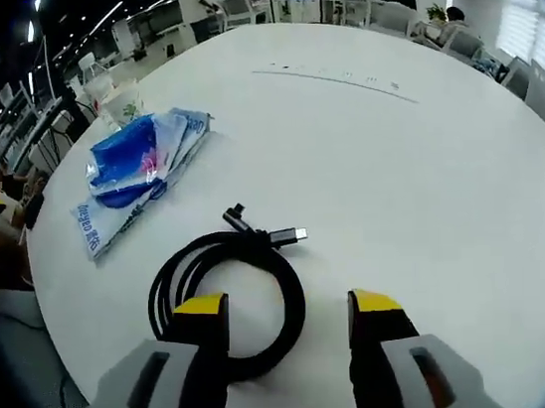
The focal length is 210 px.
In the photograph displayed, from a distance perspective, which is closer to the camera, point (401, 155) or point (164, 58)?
point (401, 155)

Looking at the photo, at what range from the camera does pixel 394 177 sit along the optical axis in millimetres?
171

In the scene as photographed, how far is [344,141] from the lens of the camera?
203 millimetres

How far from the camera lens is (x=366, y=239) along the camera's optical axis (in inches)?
5.68

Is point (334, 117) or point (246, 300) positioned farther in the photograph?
point (334, 117)

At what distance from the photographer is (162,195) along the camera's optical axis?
0.199 m

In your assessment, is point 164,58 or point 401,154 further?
point 164,58

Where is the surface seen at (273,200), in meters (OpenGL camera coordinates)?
(0.001, 0.003, -0.175)

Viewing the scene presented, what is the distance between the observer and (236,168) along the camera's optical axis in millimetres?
201

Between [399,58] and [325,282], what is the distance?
554 mm

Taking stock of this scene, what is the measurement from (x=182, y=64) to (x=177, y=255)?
0.596 metres

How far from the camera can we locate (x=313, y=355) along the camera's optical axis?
0.106 metres

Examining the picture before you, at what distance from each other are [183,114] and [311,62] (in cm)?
27.1

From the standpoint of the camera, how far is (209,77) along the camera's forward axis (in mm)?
359

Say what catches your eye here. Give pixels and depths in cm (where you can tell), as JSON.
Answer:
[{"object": "white table", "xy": [444, 170], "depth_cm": 16.7}, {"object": "blue-and-white packet", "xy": [129, 170], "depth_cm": 19.6}, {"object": "coiled black cable", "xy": [292, 305]}]

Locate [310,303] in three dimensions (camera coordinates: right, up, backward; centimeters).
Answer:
(2.5, -6.6, -12.6)

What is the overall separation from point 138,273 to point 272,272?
4.83 inches

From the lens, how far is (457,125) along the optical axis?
0.672 feet
